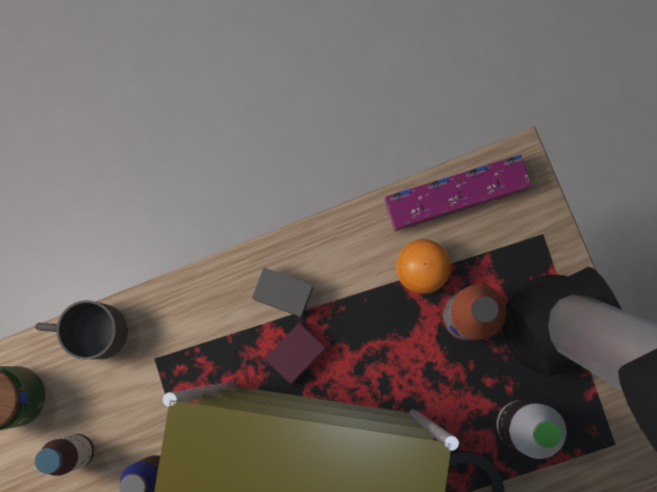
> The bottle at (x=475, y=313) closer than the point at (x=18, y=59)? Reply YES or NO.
YES
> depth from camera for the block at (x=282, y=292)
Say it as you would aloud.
one hundred thirty-five centimetres
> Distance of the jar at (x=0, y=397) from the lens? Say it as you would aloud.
one hundred twenty-seven centimetres
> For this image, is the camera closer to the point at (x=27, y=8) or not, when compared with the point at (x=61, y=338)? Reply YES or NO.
NO
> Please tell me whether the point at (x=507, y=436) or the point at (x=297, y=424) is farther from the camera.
the point at (x=507, y=436)
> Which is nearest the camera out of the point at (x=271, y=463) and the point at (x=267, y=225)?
the point at (x=271, y=463)
